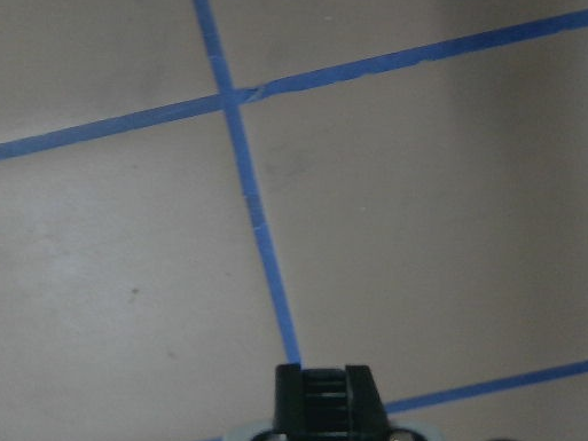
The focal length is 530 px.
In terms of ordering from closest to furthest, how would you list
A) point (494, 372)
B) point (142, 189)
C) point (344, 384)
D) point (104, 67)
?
point (344, 384) → point (104, 67) → point (142, 189) → point (494, 372)

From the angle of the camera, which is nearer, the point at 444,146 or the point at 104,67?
the point at 104,67

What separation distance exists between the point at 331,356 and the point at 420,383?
0.069m

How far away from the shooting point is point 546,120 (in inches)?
13.46

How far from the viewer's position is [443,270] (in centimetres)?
36.9

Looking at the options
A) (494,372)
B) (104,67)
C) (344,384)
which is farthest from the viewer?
(494,372)

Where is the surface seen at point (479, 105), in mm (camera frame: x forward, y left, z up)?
(337, -117, 72)

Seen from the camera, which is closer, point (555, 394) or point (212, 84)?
point (212, 84)

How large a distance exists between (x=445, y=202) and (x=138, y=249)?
0.677 ft

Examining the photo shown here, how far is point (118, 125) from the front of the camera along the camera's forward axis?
32.9 centimetres

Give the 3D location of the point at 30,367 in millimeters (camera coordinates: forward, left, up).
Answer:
(371, 185, -103)

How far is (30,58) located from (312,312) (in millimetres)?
243

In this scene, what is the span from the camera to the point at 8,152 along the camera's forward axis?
330 millimetres

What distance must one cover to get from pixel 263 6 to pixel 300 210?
12.9cm

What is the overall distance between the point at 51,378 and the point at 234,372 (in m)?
0.129

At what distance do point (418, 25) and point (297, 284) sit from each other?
7.22 inches

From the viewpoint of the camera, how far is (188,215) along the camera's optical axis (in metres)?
0.348

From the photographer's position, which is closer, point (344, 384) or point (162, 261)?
point (344, 384)

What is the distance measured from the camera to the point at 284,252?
0.359m

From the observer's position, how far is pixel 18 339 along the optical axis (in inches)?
14.38

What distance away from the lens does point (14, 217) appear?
1.123ft

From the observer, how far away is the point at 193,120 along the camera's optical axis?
331 millimetres

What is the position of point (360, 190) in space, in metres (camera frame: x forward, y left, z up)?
(0.349, -0.043, 0.020)
